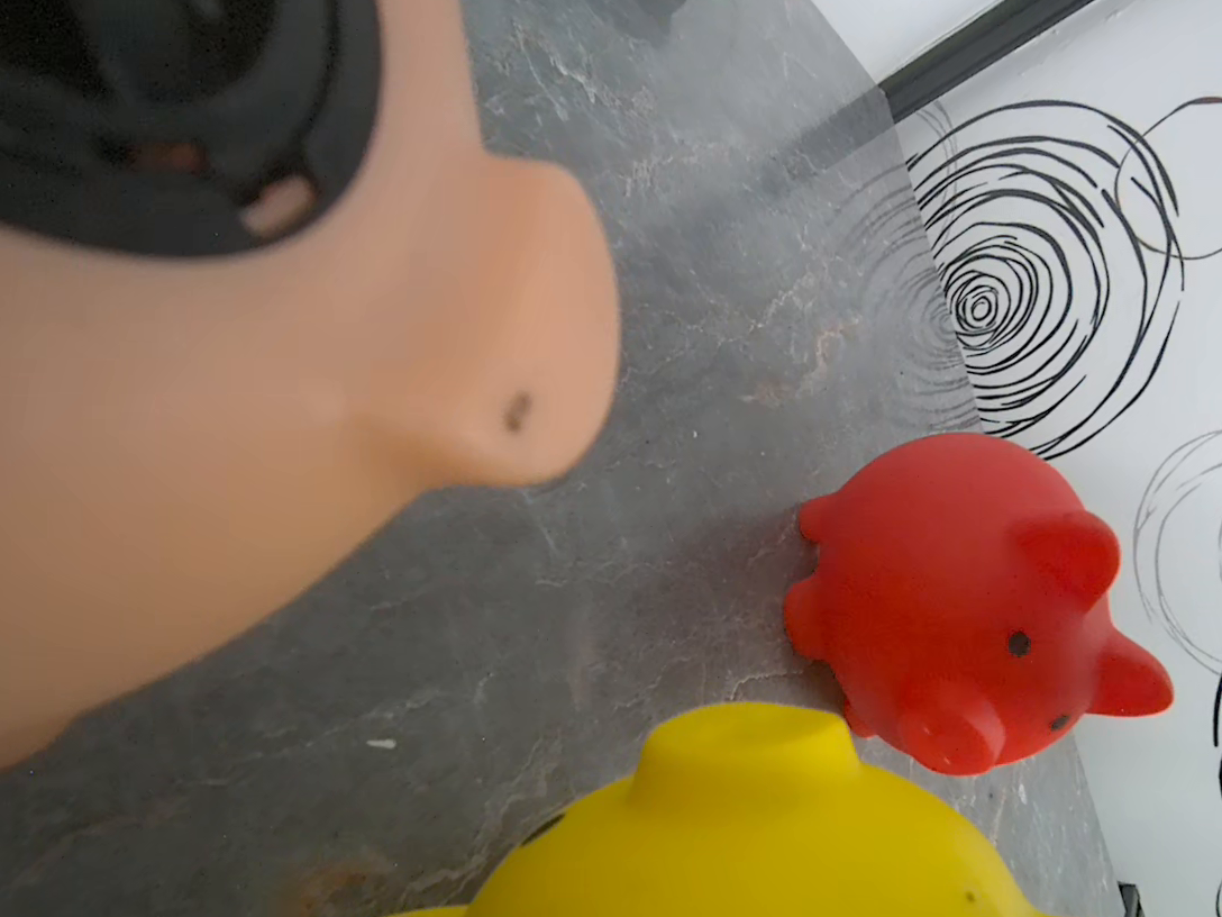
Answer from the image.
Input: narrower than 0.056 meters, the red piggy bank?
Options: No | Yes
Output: No
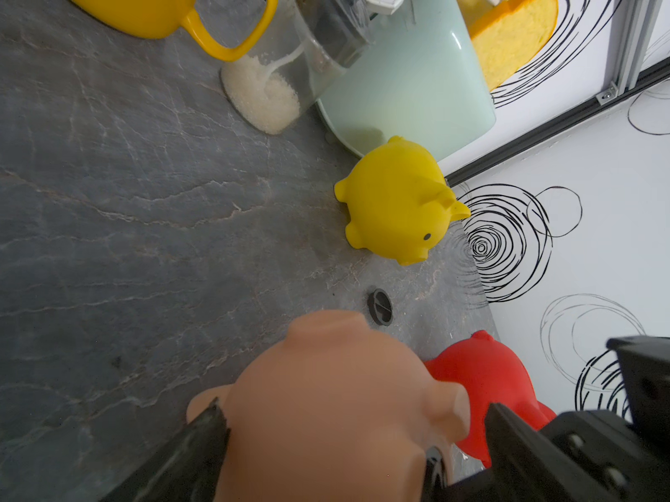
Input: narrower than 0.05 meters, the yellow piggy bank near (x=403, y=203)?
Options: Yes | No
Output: No
